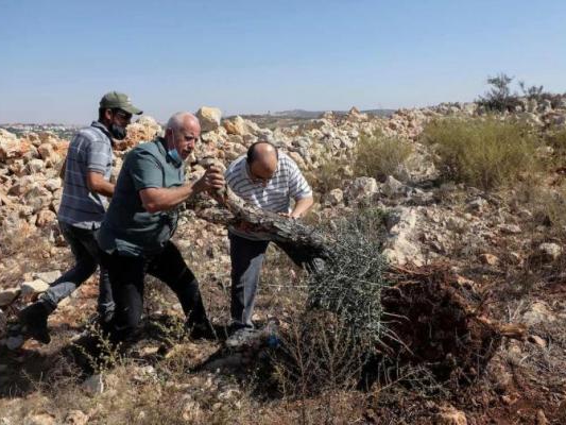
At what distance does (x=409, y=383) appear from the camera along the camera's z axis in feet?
8.05

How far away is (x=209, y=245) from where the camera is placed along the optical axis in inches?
182

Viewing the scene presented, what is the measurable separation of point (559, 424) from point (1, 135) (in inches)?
312

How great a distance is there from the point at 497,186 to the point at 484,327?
3.99m

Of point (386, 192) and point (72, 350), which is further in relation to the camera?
point (386, 192)

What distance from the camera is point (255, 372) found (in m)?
2.52

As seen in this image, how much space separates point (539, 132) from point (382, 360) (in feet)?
25.8

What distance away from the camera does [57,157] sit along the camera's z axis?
6936 millimetres

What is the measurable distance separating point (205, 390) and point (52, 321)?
169 centimetres

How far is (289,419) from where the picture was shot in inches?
91.7

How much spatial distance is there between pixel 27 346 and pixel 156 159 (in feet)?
6.28

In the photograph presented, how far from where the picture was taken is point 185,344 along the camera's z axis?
2932 mm

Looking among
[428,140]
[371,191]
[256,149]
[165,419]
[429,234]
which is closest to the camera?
[165,419]

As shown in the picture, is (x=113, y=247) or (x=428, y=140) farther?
(x=428, y=140)

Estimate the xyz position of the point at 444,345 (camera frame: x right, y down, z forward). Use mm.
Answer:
(866, 715, 2370)

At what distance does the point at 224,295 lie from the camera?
3.72 metres

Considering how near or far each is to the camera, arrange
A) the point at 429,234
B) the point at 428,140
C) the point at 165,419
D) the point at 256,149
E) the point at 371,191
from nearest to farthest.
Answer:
the point at 165,419 → the point at 256,149 → the point at 429,234 → the point at 371,191 → the point at 428,140

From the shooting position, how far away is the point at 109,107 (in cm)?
300

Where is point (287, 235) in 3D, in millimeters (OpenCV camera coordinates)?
(26, 138, 2686)

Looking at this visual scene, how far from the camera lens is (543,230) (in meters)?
4.46

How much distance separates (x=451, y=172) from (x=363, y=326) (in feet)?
15.2

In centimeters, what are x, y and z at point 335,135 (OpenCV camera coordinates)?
(112, -166, 956)

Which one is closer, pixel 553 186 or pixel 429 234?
pixel 429 234
